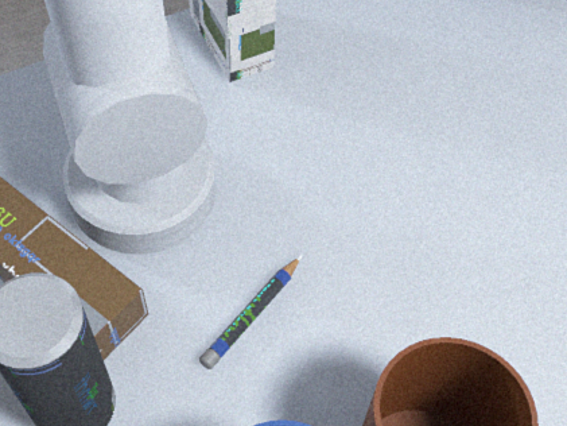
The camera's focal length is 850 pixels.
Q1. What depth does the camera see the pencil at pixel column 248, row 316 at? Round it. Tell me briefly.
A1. The pencil at pixel column 248, row 316 sits about 22 inches away.

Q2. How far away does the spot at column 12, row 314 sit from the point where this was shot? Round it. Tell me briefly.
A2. Approximately 17 inches.

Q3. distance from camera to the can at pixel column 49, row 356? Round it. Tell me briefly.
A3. It's 16 inches away.

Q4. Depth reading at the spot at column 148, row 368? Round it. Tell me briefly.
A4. The camera is 22 inches from the spot at column 148, row 368.

